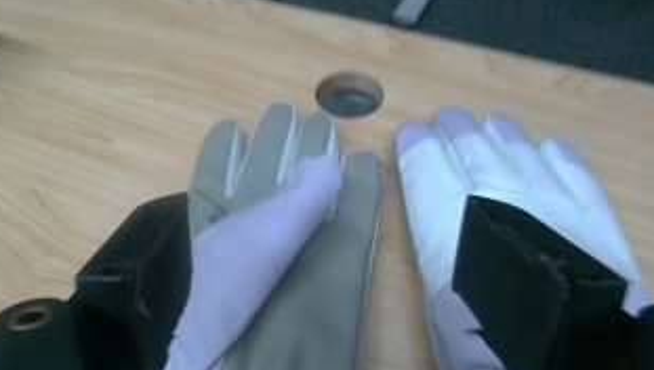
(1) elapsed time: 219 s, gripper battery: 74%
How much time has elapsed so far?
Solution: The elapsed time is 219 seconds.
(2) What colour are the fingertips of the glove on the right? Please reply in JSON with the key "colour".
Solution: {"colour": "light purple"}
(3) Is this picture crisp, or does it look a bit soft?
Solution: It looks rather soft and slightly blurry, without much fine detail.
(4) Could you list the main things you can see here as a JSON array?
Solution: ["two gloves", "wood-patterned table", "round hole in the table", "black gripper fingers"]
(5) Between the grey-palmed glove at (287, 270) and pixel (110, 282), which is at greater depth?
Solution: The grey-palmed glove at (287, 270).
